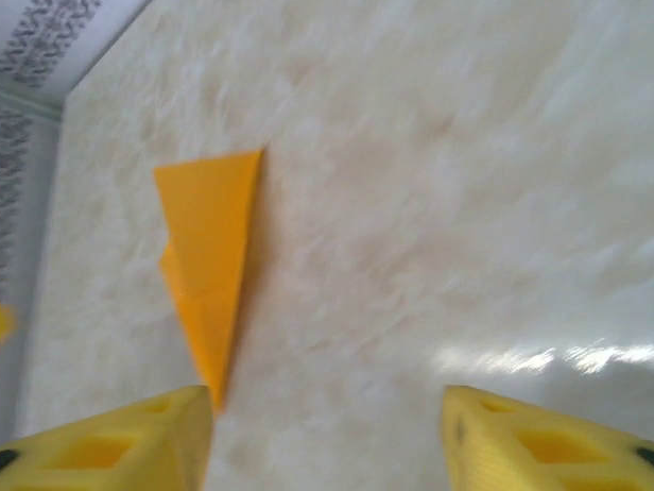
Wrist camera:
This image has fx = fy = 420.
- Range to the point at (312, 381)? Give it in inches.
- It's 10.4 inches away.
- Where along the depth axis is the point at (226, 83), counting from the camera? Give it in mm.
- Around 396 millimeters.
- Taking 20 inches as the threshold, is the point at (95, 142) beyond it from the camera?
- Yes.
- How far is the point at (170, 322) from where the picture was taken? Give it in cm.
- It's 38.8 centimeters away.
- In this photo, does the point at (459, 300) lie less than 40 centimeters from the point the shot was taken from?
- Yes.
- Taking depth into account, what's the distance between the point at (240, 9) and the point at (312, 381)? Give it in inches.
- It's about 13.9 inches.
